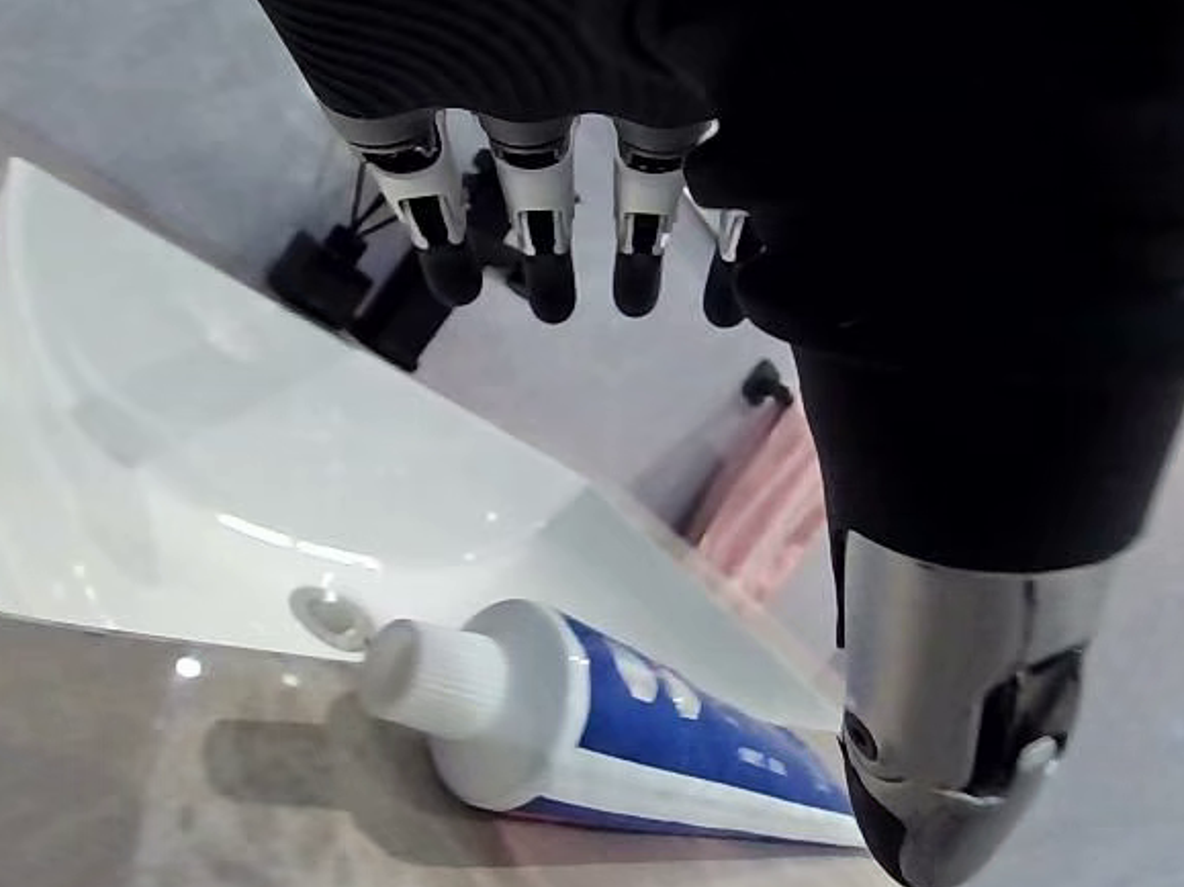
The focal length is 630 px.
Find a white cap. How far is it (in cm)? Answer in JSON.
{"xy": [432, 679], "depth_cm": 7.9}
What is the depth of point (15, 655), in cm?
7.3
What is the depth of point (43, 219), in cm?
27.1
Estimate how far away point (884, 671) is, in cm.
6.4
